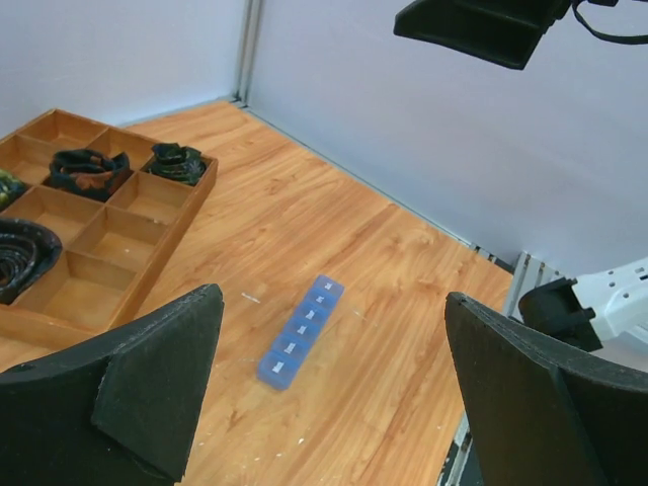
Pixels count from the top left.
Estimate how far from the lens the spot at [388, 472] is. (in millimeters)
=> Roughly 400 millimeters.
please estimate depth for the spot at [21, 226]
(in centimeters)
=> Approximately 39.8 centimeters.
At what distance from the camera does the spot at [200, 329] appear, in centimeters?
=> Looks like 12.9 centimeters.
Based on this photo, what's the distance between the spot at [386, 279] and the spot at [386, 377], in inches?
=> Around 6.6 inches, point to point.
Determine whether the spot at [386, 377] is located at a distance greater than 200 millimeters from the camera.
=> Yes.
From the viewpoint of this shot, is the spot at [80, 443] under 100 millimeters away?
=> Yes.
